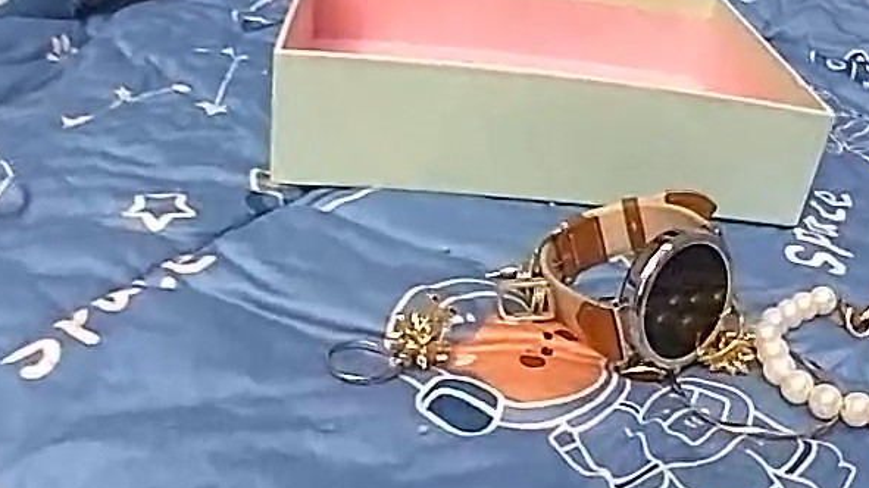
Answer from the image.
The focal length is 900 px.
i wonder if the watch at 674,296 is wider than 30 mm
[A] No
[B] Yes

B

